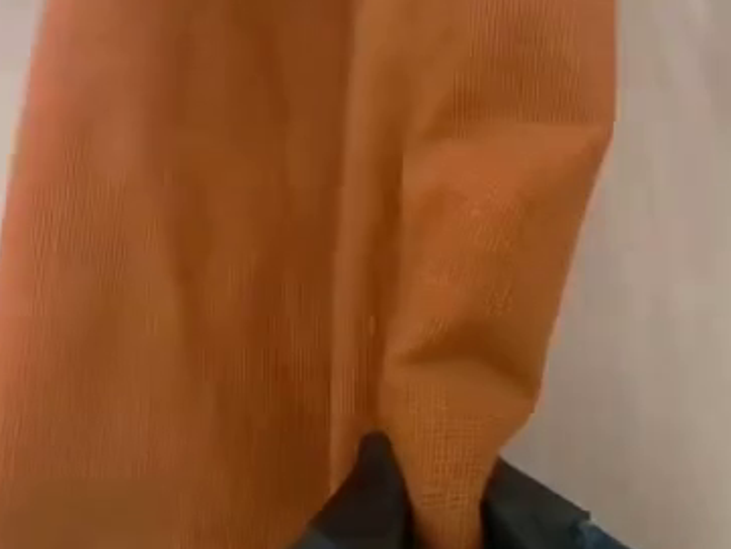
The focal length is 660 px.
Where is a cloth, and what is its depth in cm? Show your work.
Position in the image: (306, 163)
Opposite edges: (0, 246), (543, 358)
Apparent size = √((543 - 0)² + (358 - 246)²) = 554 px
Real size ≈ 9.3 cm
Depth = focal length × real size / apparent size = 660 × 9.3 / 554 = 11.1 cm
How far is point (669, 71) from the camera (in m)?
0.13
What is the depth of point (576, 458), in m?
0.11
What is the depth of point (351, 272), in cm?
11.2
